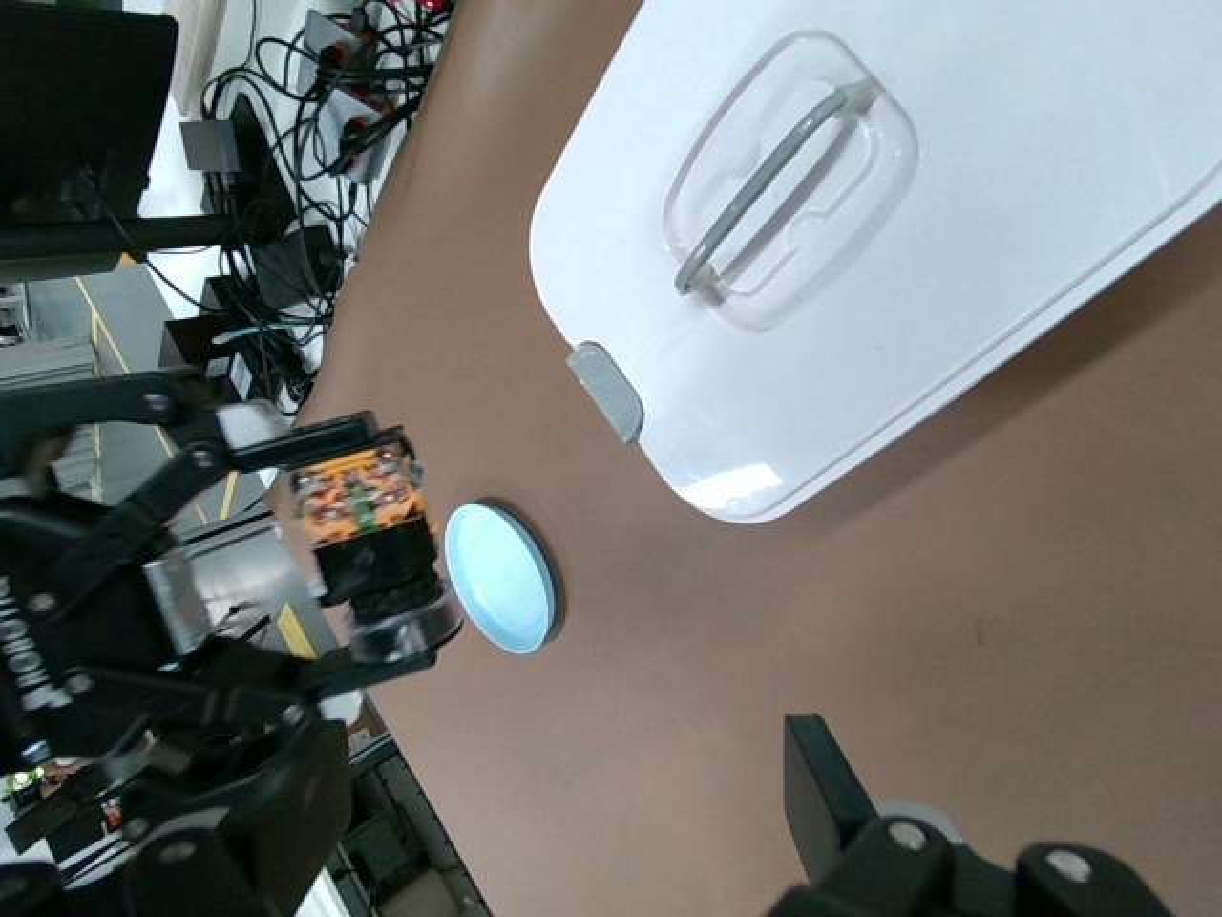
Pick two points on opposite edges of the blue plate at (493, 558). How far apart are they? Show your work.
True size ≈ 18.5 cm
Edge pixels: (464, 505), (536, 648)
Size in the image = √((536 − 464)² + (648 − 505)²) = 160 px
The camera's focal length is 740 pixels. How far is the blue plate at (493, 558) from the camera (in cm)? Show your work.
Depth = focal length × true size / size in the image = 740 × 18.5 / 160 = 85.6 cm
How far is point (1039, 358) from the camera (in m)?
0.421
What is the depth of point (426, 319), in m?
0.832
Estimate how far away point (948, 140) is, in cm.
28.3
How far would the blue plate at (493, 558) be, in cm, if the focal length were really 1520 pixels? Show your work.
Depth = focal length × true size / size in the image = 1520 × 18.5 / 160 = 175.8 cm
